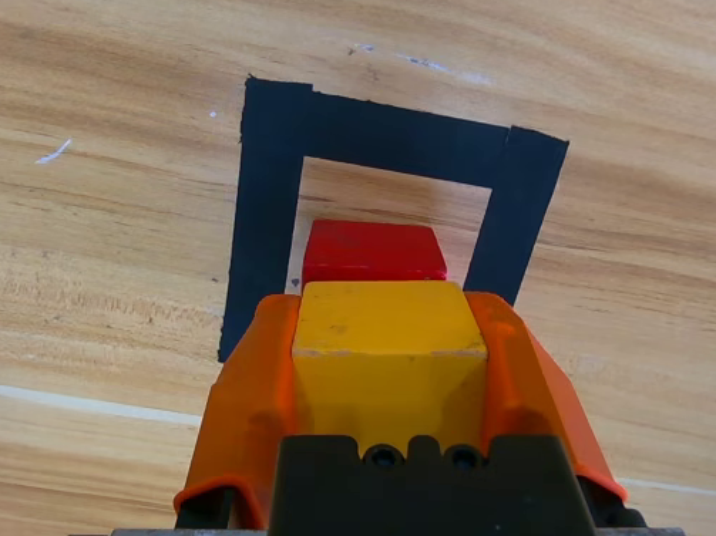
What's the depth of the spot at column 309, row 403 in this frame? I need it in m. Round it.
0.11 metres
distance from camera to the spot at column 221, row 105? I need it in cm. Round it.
17 centimetres
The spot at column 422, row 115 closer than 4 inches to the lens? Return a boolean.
false
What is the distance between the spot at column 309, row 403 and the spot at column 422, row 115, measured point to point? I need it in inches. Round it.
4 inches
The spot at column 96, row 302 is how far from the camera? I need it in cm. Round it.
20 centimetres
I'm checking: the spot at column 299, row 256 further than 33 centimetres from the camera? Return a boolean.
false
